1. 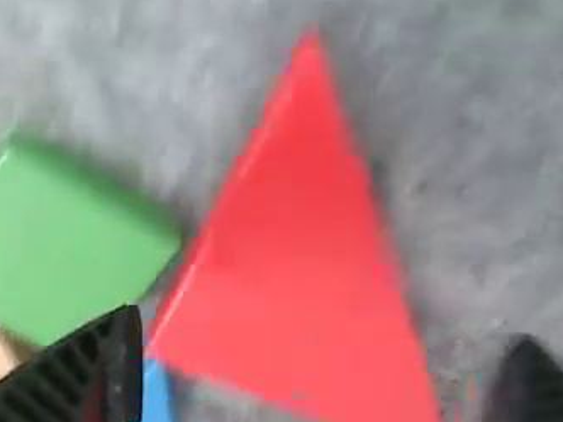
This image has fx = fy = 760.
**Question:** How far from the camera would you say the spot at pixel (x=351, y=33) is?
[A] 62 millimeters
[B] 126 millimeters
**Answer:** B

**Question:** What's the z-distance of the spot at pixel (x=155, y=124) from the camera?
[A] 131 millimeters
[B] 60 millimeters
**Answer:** A

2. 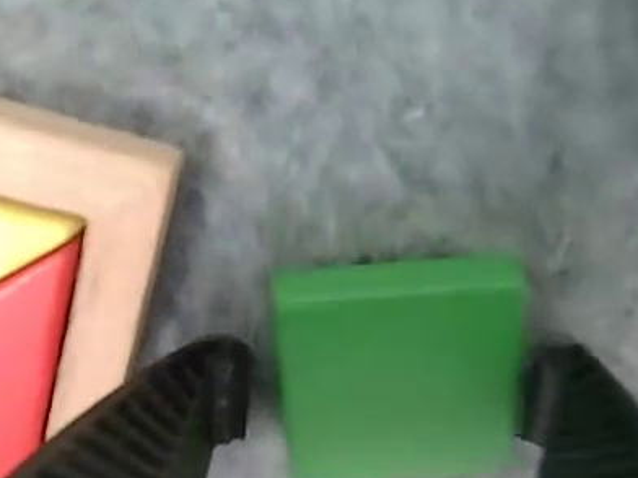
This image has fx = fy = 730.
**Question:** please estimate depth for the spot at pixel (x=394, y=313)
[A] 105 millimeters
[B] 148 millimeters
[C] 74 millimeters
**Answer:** A

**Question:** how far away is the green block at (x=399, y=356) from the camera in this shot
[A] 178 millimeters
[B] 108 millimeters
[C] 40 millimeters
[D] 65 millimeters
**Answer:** B

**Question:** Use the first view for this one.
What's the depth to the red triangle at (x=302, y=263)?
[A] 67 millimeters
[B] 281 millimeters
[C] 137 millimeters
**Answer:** C

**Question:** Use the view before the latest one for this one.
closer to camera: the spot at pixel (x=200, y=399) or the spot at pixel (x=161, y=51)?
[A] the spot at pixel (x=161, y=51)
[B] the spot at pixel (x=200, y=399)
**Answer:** A

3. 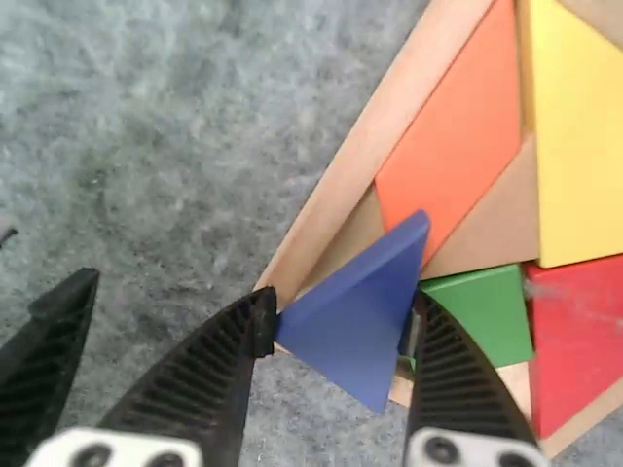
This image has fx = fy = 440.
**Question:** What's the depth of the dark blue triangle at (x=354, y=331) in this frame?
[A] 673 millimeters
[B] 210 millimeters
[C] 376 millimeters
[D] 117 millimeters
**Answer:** D

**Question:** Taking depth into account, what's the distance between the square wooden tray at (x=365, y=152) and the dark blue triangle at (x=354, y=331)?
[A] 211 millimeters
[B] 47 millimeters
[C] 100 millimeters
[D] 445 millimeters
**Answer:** B

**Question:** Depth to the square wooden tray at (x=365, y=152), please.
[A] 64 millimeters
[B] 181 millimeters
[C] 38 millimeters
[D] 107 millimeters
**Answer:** D

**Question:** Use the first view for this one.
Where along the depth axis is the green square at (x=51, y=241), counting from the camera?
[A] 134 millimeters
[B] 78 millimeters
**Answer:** A

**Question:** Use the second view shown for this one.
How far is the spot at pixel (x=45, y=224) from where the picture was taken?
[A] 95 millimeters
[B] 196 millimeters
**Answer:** A

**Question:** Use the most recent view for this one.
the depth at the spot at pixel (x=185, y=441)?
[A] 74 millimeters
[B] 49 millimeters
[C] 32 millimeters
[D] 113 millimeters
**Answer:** A

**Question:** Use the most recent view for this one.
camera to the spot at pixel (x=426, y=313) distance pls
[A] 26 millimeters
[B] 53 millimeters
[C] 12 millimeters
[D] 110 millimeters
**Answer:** D

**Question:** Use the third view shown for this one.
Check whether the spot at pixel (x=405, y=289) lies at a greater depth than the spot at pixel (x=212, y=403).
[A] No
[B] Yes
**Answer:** B

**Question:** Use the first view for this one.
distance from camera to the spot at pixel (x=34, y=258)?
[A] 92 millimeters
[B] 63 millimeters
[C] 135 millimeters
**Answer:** C

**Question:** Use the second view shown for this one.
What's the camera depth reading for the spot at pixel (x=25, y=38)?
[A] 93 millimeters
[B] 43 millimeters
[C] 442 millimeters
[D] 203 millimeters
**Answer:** A

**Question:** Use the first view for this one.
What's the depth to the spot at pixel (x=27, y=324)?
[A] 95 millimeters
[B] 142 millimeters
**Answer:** B

